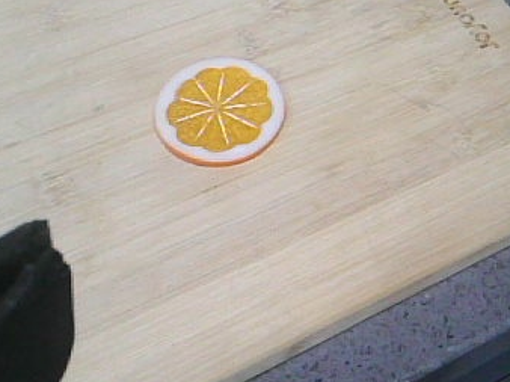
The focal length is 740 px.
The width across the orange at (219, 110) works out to 2.2 in.
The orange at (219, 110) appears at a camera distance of 12.9 in.
